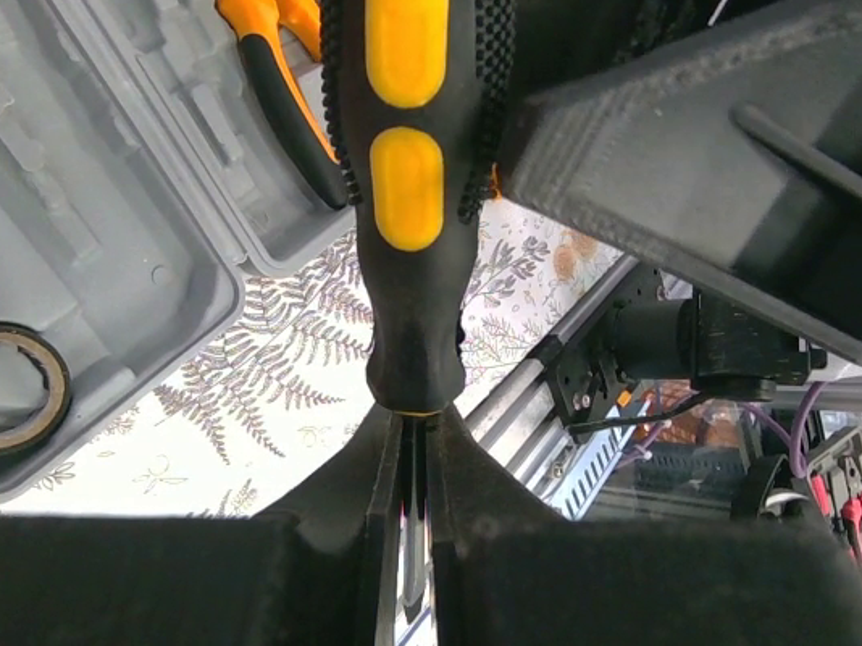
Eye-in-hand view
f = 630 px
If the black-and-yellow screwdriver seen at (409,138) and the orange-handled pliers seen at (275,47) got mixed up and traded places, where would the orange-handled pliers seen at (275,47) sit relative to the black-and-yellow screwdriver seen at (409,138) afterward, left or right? Right.
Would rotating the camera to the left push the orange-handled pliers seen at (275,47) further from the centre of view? No.
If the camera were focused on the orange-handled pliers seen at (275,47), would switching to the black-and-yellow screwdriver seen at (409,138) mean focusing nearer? Yes.
